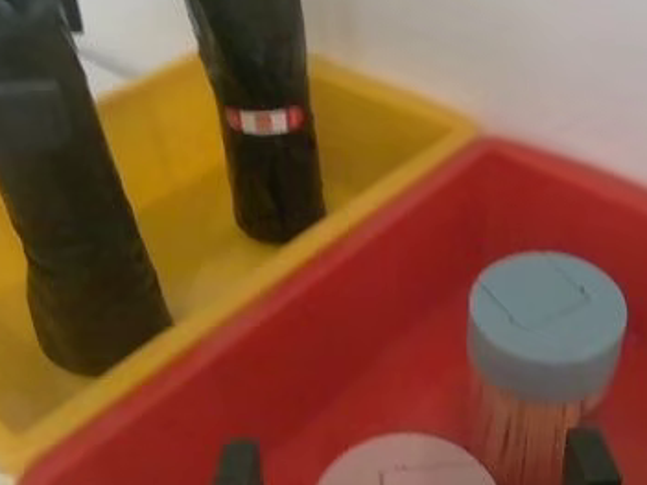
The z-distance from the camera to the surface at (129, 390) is 8.9 inches.
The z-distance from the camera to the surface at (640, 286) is 11.2 inches.
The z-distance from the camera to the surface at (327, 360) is 11.0 inches.
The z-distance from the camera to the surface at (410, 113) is 13.4 inches.
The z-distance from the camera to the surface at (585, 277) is 8.8 inches.
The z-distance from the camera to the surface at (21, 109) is 9.3 inches.
